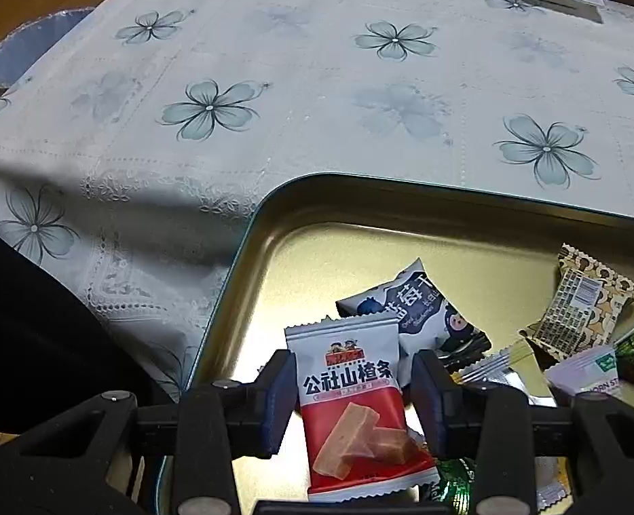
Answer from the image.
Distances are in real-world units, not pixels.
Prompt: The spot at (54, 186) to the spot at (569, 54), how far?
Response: 47.2 centimetres

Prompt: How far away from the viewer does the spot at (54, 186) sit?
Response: 34.1 centimetres

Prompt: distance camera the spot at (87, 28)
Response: 48.1 centimetres

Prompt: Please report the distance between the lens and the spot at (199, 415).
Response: 9.0 centimetres

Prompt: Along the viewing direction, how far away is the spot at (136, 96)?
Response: 38.8 centimetres

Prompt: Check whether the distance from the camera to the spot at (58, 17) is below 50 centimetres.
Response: no

